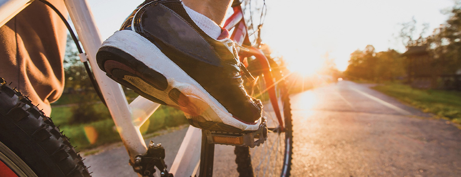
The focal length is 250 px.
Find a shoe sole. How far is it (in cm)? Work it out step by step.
Location: (164, 81)
Edge pixels: (103, 43), (255, 129)
Span in pixels = √((255 − 103)² + (129 − 43)²) = 175 px
True span ≈ 24.0 cm
Depth = focal length × true span ÷ span in pixels = 250 × 24.0 ÷ 175 = 34.3 cm
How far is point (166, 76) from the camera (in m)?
0.343
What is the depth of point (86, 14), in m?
0.419
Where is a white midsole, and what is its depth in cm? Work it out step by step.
Location: (175, 78)
Edge pixels: (114, 33), (255, 129)
Span in pixels = √((255 − 114)² + (129 − 33)²) = 171 px
True span ≈ 23.6 cm
Depth = focal length × true span ÷ span in pixels = 250 × 23.6 ÷ 171 = 34.5 cm
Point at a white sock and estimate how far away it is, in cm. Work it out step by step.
Location: (204, 23)
Edge pixels: (182, 5), (219, 35)
Span in pixels = √((219 − 182)² + (35 − 5)²) = 48 px
True span ≈ 7.4 cm
Depth = focal length × true span ÷ span in pixels = 250 × 7.4 ÷ 48 = 38.5 cm
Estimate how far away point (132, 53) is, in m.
0.329
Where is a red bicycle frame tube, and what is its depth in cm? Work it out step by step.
Location: (252, 51)
Edge pixels: (233, 7), (284, 128)
Span in pixels = √((284 − 233)² + (128 − 7)²) = 131 px
True span ≈ 32.0 cm
Depth = focal length × true span ÷ span in pixels = 250 × 32.0 ÷ 131 = 61.1 cm
